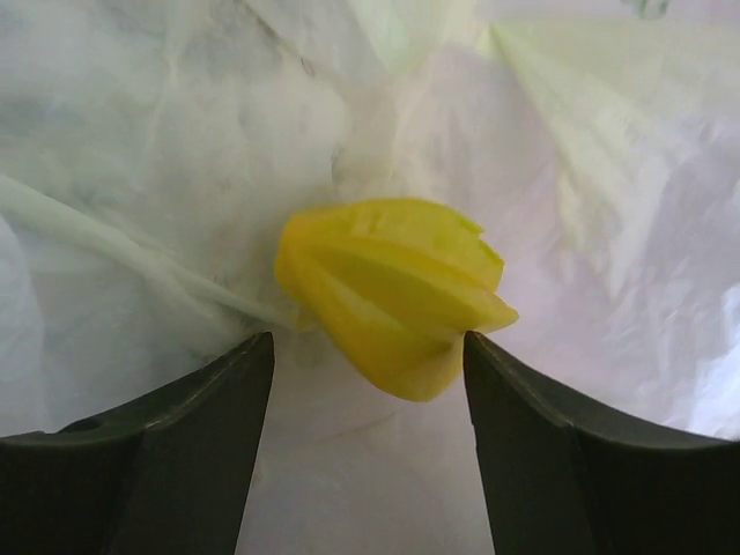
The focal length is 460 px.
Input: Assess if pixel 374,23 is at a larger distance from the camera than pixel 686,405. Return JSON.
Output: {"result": false}
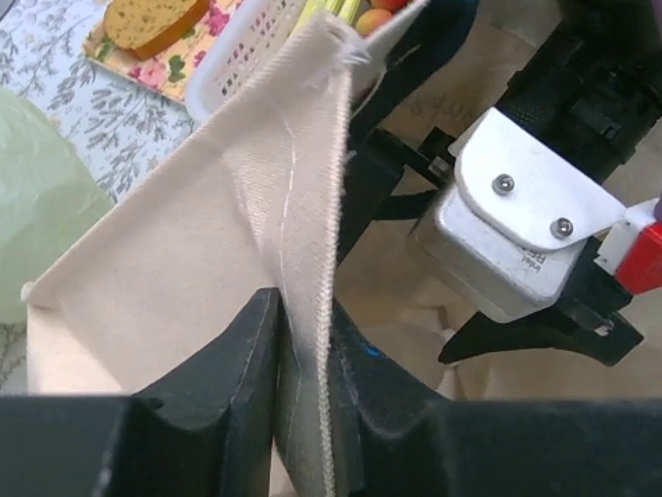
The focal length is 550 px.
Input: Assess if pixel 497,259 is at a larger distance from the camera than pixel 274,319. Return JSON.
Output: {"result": true}
